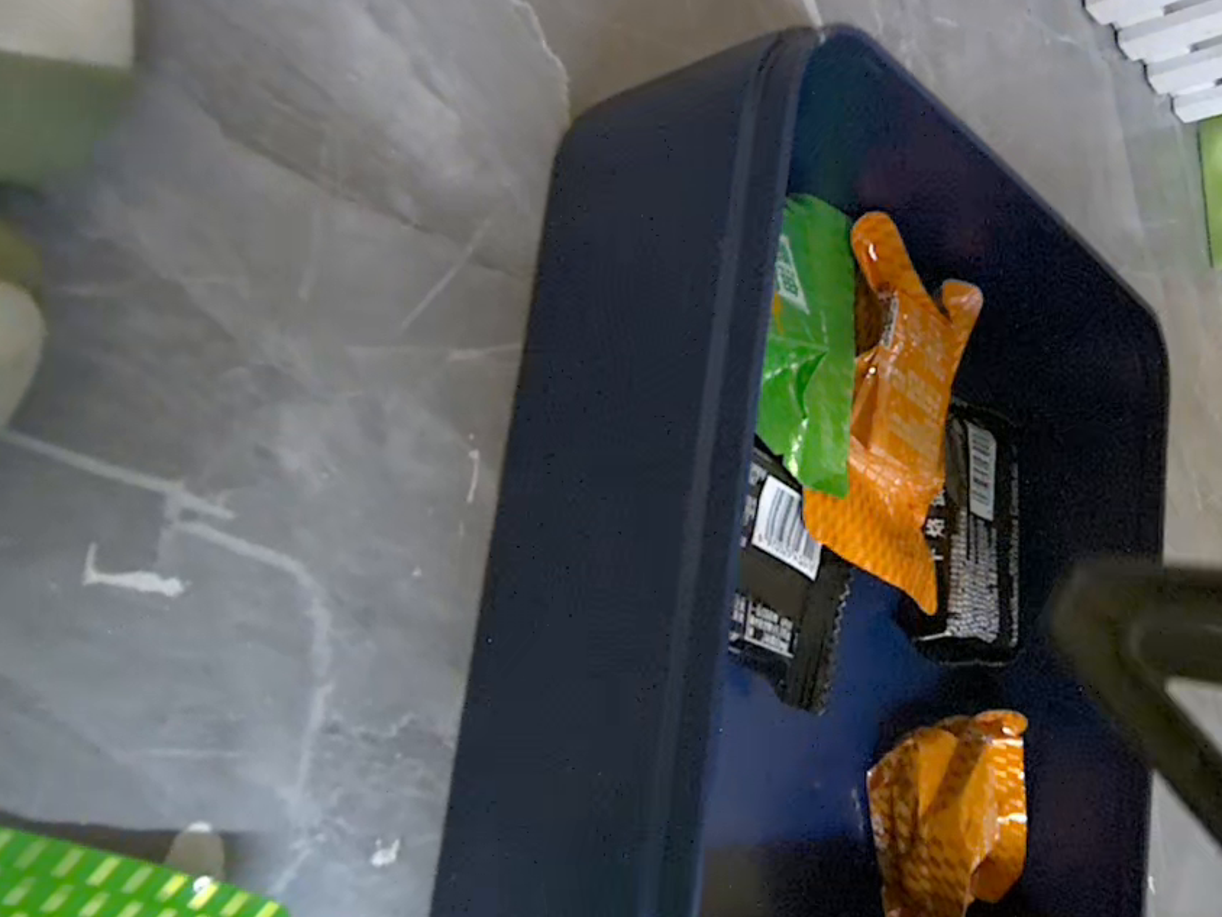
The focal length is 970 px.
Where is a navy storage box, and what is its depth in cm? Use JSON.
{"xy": [656, 804], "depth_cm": 14.3}
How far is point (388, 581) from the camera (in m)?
0.167
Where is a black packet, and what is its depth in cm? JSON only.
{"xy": [965, 630], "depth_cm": 27.8}
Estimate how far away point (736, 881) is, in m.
0.227
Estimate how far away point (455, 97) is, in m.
0.178
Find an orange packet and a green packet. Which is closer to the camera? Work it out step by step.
Orange packet: pixel (907, 370), depth: about 25.6 cm
Green packet: pixel (810, 316), depth: about 22.1 cm
Compare the depths: 22.1 < 25.6
Answer: green packet
